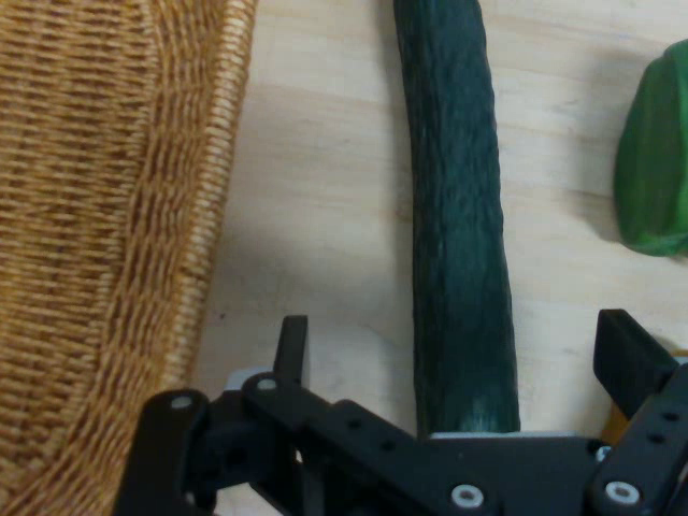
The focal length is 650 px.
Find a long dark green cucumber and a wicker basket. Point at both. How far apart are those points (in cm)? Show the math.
Long dark green cucumber: at (467, 392), depth ≈ 22.8 cm
Wicker basket: at (123, 90), depth ≈ 26.6 cm
Difference in the image plane ≈ 17.6 cm
Depth difference = 26.6 - 22.8 = 3.8 cm
Straight-line distance = √(difference in the image plane² + depth difference²) = √(17.6² + 3.8²) = 18.0 cm
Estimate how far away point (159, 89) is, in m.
0.27
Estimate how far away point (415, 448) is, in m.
0.10
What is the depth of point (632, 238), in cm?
26.0
